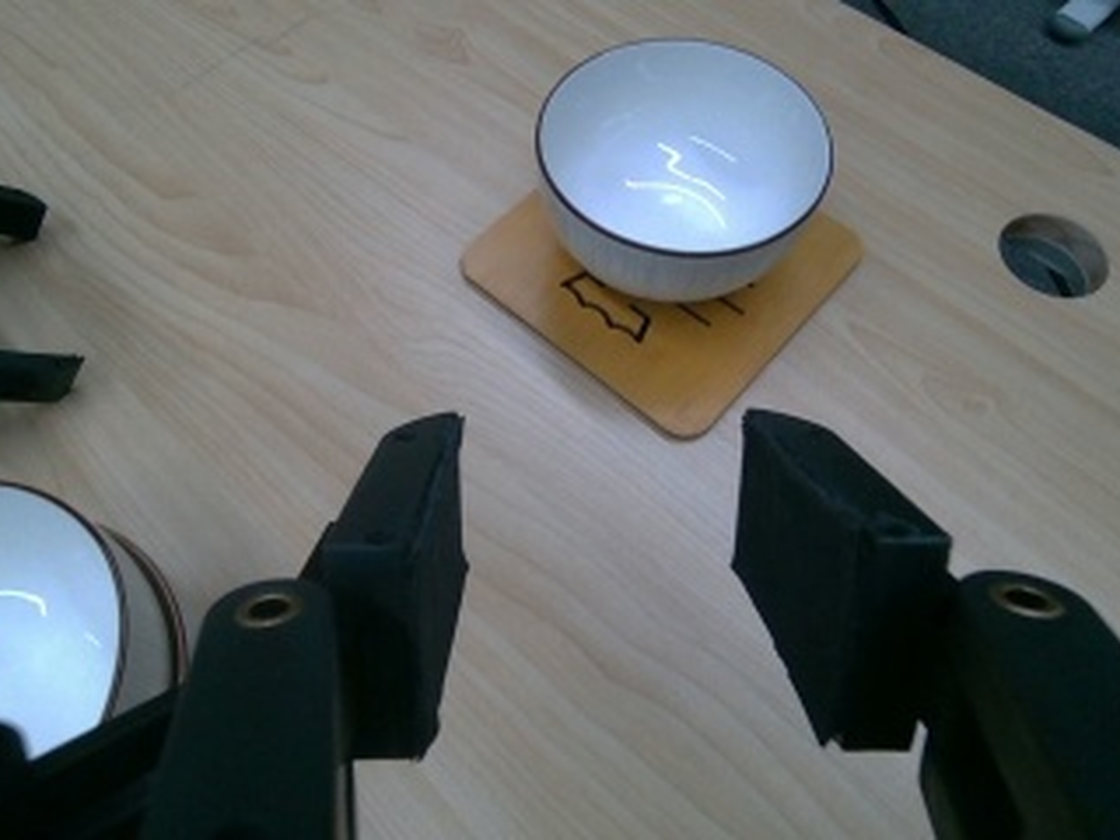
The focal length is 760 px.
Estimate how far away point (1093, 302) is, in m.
0.35
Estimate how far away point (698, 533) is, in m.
0.30
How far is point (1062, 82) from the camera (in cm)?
138.4
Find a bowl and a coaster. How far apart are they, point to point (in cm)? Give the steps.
Bowl: pixel (684, 138), depth ≈ 31.0 cm
Coaster: pixel (680, 355), depth ≈ 33.2 cm
Difference in the image plane ≈ 8.7 cm
Depth difference = 33.2 − 31.0 = 2.2 cm
Distance = √(difference in the image plane² + depth difference²) = √(8.7² + 2.2²) = 9.0 cm
